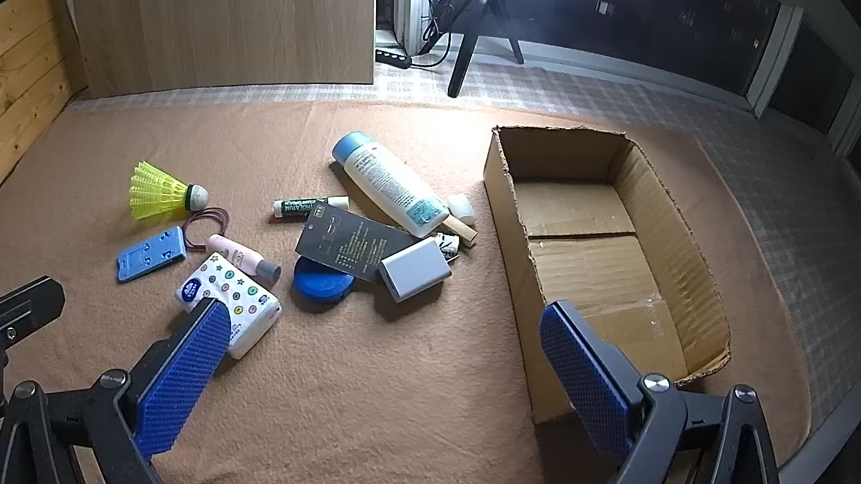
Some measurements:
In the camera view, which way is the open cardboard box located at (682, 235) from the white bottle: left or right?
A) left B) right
B) right
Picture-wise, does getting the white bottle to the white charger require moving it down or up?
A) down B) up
A) down
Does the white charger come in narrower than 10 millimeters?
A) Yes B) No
B) No
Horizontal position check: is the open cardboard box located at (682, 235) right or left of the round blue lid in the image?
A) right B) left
A) right
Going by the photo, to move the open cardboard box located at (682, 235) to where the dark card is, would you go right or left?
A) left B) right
A) left
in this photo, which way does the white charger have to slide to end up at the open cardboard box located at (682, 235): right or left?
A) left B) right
B) right
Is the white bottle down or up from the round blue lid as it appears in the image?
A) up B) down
A) up
